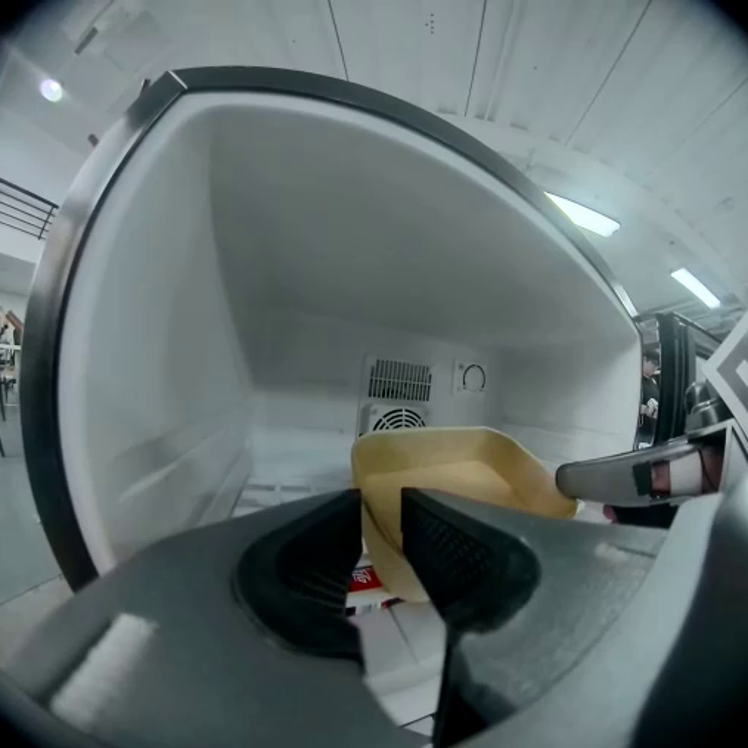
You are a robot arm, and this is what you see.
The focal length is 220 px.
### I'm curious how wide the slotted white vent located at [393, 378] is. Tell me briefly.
Approximately 4.7 centimetres.

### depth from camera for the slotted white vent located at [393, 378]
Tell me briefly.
Looks like 27.8 centimetres.

